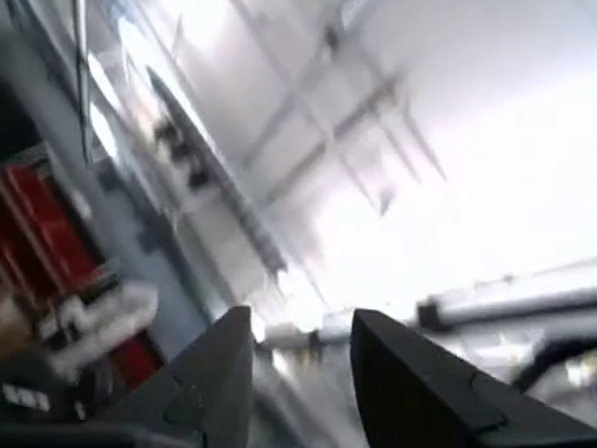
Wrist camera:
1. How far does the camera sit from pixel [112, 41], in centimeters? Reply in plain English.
Pixel [112, 41] lies at roughly 351.8 cm from the camera.
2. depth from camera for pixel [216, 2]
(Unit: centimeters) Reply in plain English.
Pixel [216, 2] sits 270.1 cm from the camera.
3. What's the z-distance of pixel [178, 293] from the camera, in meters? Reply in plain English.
Pixel [178, 293] appears at a camera distance of 4.037 m.
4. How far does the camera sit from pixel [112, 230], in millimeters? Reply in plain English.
From the viewpoint of this photo, pixel [112, 230] is 3787 mm away.
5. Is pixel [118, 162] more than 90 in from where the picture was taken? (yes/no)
Yes
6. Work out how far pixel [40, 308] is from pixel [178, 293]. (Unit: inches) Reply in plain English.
distance from pixel [40, 308] to pixel [178, 293] is roughly 55.1 in
